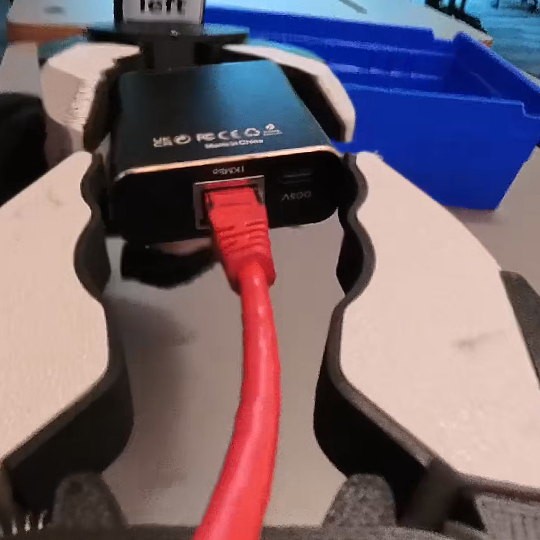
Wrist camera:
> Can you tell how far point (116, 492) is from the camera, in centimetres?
24.7
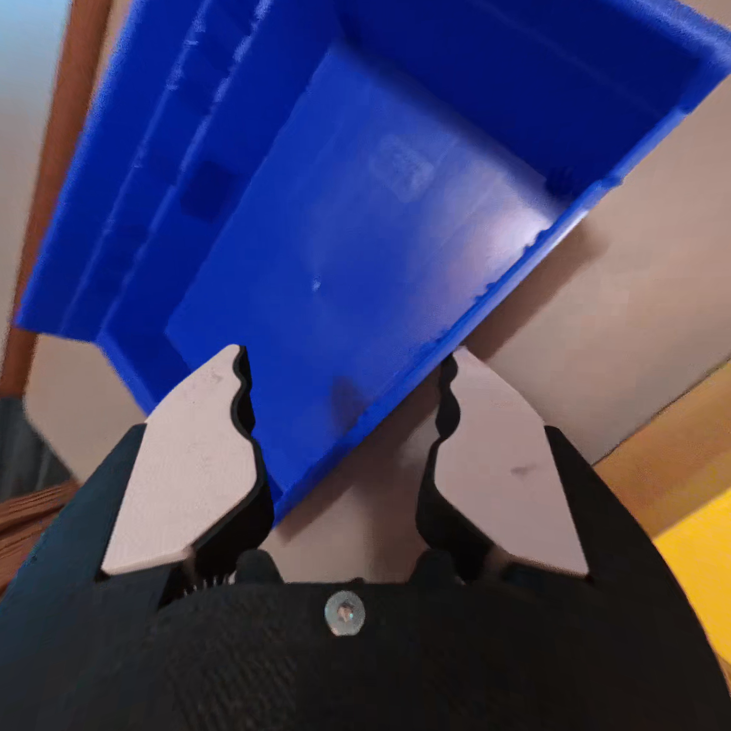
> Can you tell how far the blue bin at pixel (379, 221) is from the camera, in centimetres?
22.5
